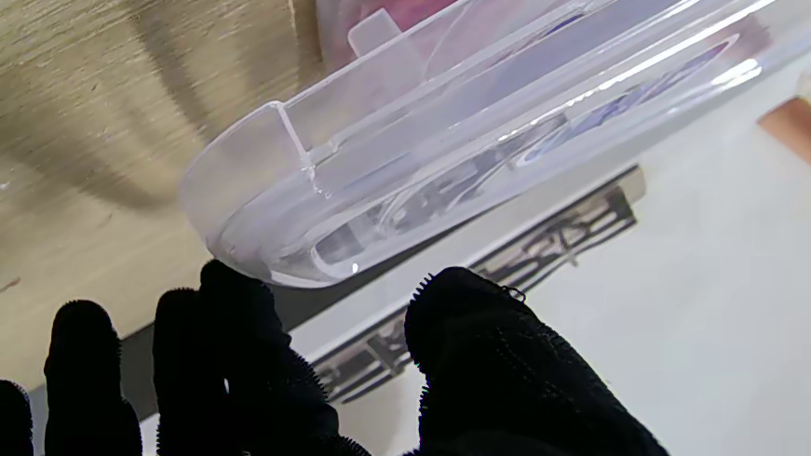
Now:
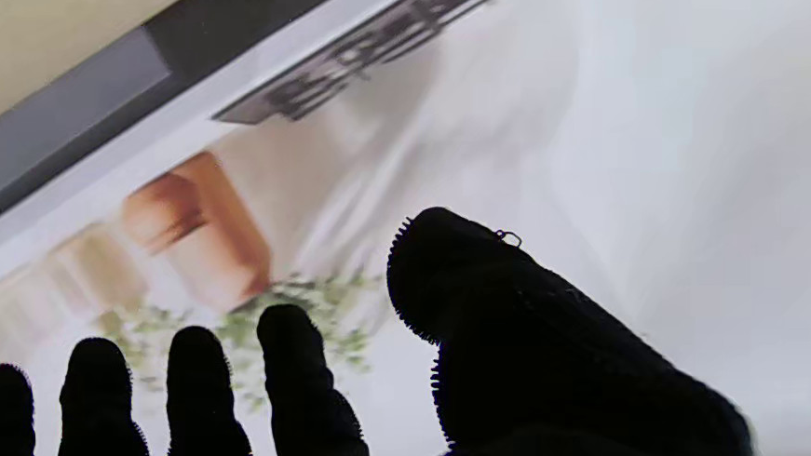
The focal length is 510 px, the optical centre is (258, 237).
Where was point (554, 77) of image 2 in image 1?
hidden
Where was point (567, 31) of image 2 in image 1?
hidden
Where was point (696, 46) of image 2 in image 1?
[693, 382]
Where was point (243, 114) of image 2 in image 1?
out of view
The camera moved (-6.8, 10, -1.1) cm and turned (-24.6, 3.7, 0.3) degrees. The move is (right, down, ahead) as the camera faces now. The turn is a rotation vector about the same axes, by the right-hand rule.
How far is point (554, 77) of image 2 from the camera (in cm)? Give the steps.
In image 1: hidden, so can't triangulate
Depth by eye: about 45.5 cm
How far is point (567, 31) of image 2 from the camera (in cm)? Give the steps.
In image 1: hidden, so can't triangulate
Depth by eye: about 45.3 cm
